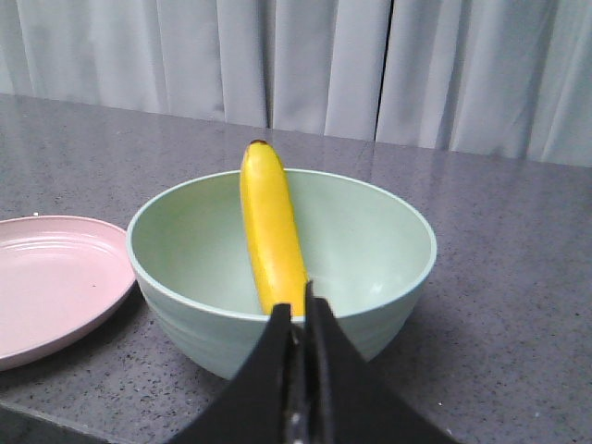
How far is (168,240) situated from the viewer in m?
0.335

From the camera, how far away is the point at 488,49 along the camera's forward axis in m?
0.681

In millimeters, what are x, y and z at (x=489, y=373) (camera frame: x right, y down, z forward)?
(138, 114, 322)

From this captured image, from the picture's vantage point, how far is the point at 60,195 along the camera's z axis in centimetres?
55.1

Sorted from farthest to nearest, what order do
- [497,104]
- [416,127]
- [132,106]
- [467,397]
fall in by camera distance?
[132,106], [416,127], [497,104], [467,397]

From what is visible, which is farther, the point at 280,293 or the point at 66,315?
the point at 66,315

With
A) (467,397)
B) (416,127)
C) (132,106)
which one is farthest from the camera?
(132,106)

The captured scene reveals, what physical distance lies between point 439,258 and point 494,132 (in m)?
0.372

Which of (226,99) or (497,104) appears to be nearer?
(497,104)

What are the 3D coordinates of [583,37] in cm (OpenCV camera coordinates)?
(40.9, -24.5, 64.7)

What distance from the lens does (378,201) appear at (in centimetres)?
35.8

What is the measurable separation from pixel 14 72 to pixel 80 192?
1.845ft

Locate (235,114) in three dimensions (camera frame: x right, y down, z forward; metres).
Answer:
(-0.107, -0.180, 0.846)

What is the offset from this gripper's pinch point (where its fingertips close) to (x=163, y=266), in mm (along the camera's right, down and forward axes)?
(-94, 7, 204)

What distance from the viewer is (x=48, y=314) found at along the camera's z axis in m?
0.355

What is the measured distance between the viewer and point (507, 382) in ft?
1.034

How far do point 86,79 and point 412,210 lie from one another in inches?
31.69

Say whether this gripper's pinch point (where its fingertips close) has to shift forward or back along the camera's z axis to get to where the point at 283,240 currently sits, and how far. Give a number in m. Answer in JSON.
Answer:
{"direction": "forward", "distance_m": 0.214}

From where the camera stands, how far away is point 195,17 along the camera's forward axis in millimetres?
787

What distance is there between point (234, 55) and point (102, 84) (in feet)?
0.973

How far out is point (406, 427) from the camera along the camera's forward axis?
64mm

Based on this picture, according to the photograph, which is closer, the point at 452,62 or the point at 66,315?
the point at 66,315

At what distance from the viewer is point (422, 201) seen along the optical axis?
0.582 meters

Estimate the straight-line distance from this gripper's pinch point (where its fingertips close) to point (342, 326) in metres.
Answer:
0.114

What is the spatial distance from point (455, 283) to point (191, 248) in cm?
24.1

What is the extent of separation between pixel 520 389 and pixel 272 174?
0.753ft

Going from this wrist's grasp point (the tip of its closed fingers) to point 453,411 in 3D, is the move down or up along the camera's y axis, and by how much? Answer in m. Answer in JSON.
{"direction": "down", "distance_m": 0.095}
